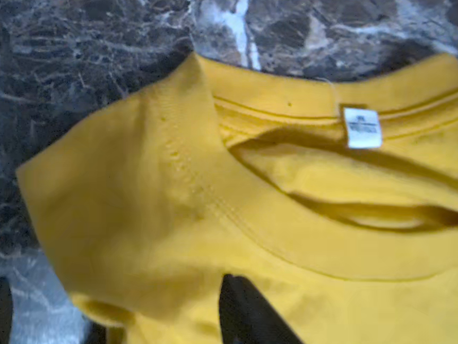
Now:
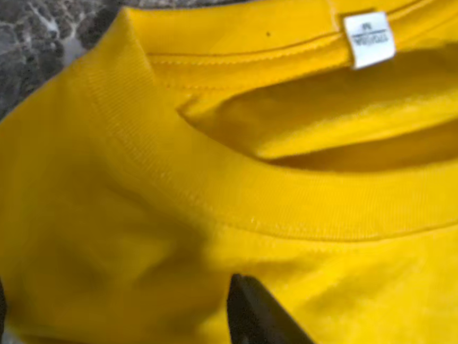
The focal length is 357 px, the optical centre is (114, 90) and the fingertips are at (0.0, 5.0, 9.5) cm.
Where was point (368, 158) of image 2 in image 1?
[351, 215]
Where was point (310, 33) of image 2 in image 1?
[318, 112]
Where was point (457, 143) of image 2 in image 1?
[408, 222]
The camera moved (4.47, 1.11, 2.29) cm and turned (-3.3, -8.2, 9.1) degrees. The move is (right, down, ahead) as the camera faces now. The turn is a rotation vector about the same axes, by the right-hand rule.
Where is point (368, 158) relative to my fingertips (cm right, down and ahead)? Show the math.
In image 1: (351, 215)
Lens distortion: small
Without the rotation = (351, 215) rotated by (3.3, 8.2, -9.1) degrees = (446, 159)
Disparity in x = 446 − 368 = 78 px
Pixels from centre = 446 − 114 = 332 px
Depth = (focal length × move right − pixels from centre × move ahead) / disparity = (357 × 4.47 − 332 × 2.29) / 78 = (1595.79 − 760.28) / 78 = 835.51 / 78 = 10.7 cm
Right of the camera ≈ 7.6 cm
Down from the camera ≈ 1.9 cm
From the fingertips = (right, down, depth) − fingertips = (7.6, 1.9, 10.7) − (0.0, 5.0, 9.5) = (7.6, -3.1, 1.2) cm
Would the fingertips close on that exact spot? no
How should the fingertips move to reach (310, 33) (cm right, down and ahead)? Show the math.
In image 1: (318, 112)
Lens distortion: small
Without the rotation = (318, 112) rotated by (3.3, 8.2, -9.1) degrees = (392, 52)
Disparity in x = 392 − 310 = 82 px
Pixels from centre = 392 − 114 = 278 px
Depth = (focal length × move right − pixels from centre × move ahead) / disparity = (357 × 4.47 − 278 × 2.29) / 82 = (1595.79 − 636.62) / 82 = 959.17 / 82 = 11.7 cm
Right of the camera = (x − centre x) × depth / focal length = (310 − 114) × 11.7 / 357 = 6.4 cm
Down from the camera = (y − centre y) × depth / focal length = (33 − 90) × 11.7 / 357 = -1.9 cm
From the fingertips = (right, down, depth) − fingertips = (6.4, -1.9, 11.7) − (0.0, 5.0, 9.5) = (6.4, -6.9, 2.2) cm
Would the fingertips close on that exact spot? no
